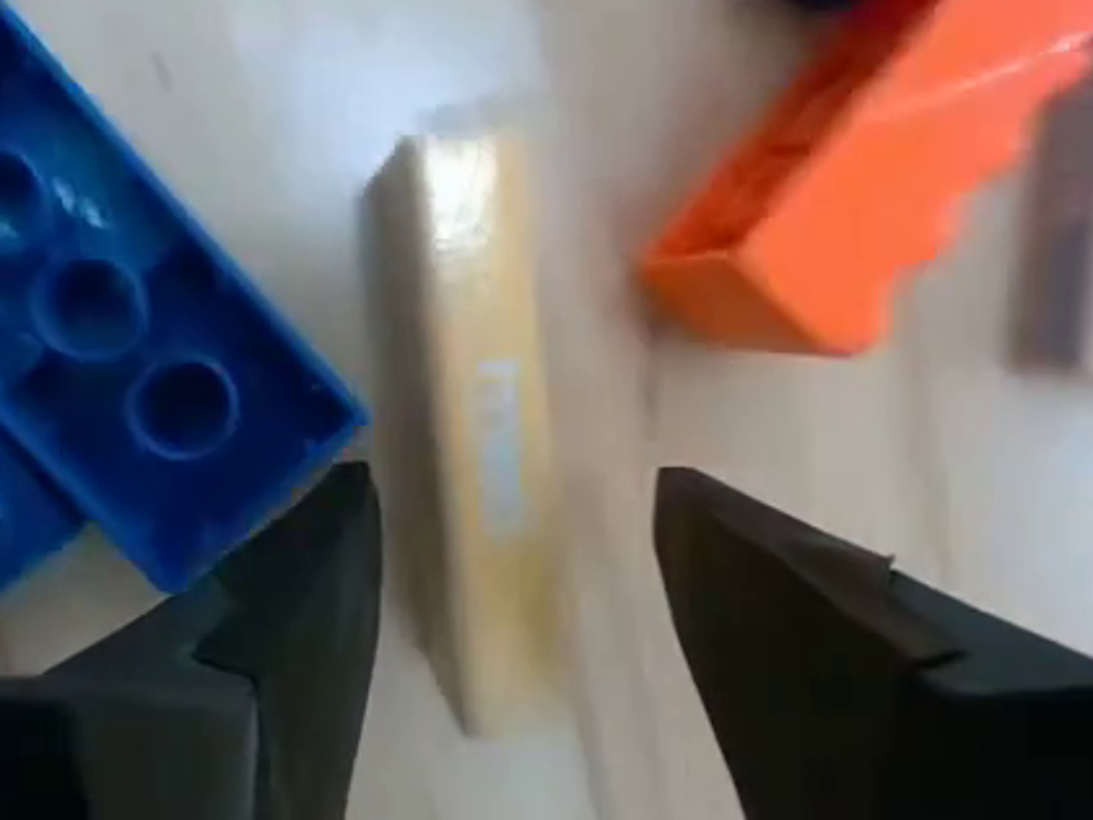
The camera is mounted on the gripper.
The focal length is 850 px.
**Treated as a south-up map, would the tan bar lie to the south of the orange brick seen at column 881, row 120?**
No.

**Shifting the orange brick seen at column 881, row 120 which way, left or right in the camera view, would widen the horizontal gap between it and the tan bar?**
Right.

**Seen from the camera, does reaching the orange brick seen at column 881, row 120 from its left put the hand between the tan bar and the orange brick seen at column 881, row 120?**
Yes.

